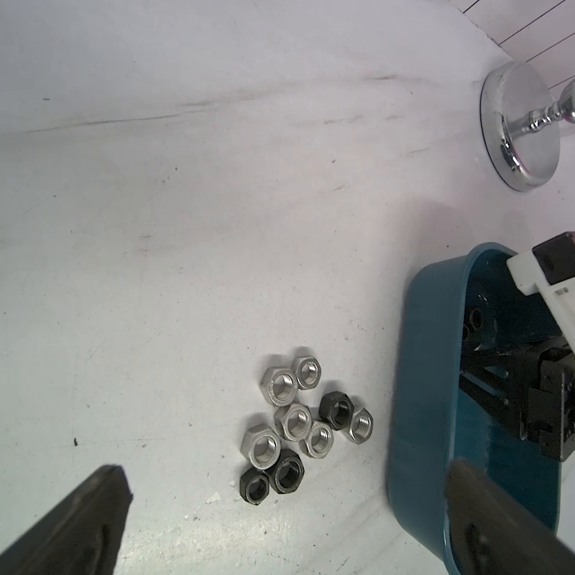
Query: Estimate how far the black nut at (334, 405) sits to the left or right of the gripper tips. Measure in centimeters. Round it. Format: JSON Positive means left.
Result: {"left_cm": -5}
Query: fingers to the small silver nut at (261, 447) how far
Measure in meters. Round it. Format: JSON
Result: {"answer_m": 0.15}
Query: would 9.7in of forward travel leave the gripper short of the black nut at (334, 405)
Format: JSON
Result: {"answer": false}
